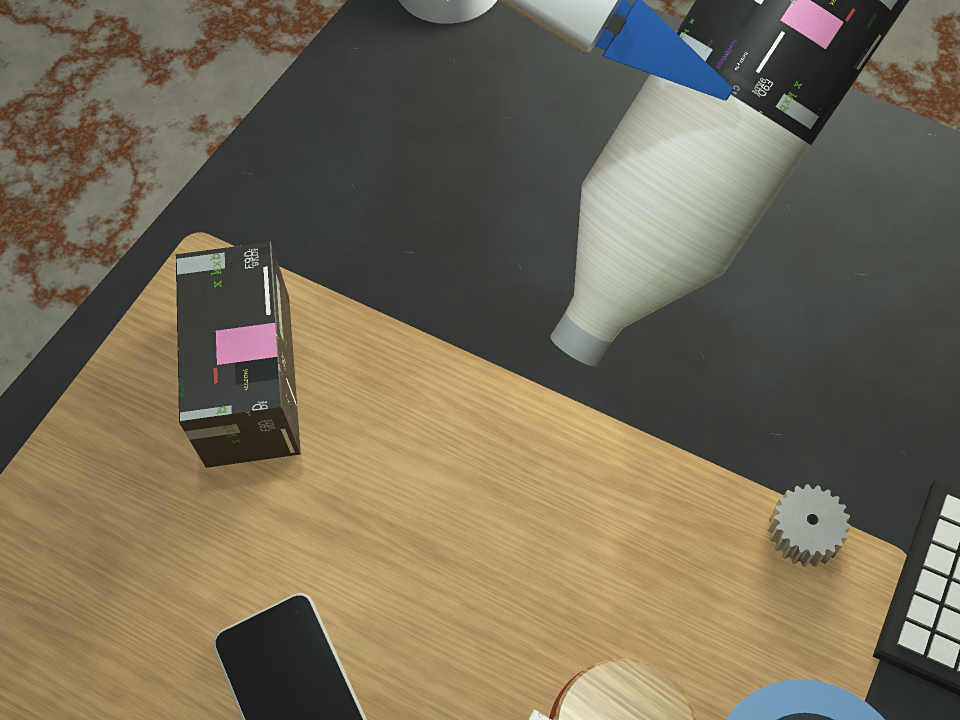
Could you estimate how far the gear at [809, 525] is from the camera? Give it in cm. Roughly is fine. 76
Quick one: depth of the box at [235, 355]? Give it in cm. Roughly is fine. 77
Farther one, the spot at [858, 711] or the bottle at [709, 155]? spot at [858, 711]
